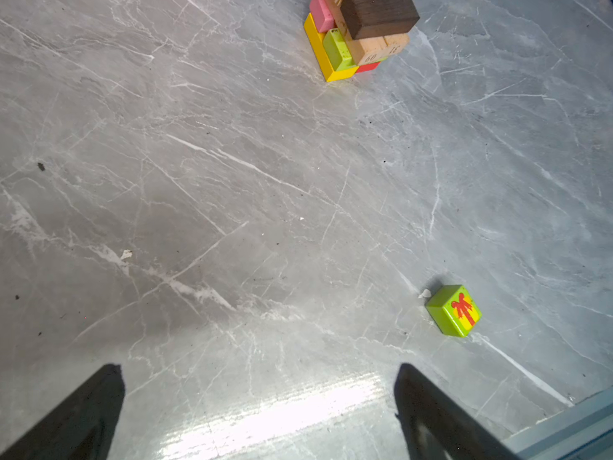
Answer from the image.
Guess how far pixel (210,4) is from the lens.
0.242 m

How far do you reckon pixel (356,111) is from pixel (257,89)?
0.098 m

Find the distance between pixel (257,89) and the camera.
0.245 m

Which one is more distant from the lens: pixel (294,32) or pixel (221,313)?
pixel (294,32)

